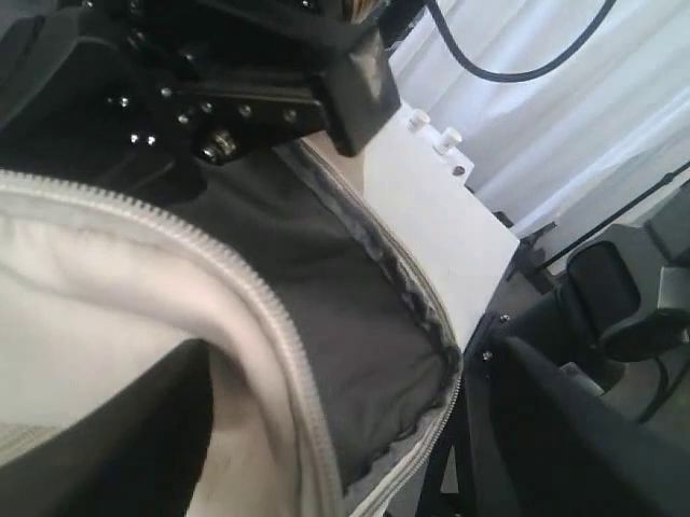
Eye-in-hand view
the surface at 473,474 camera range: 40 centimetres
the surface at 565,147 camera depth: 219 centimetres
sensor-to-surface at 202,374 distance: 11 centimetres
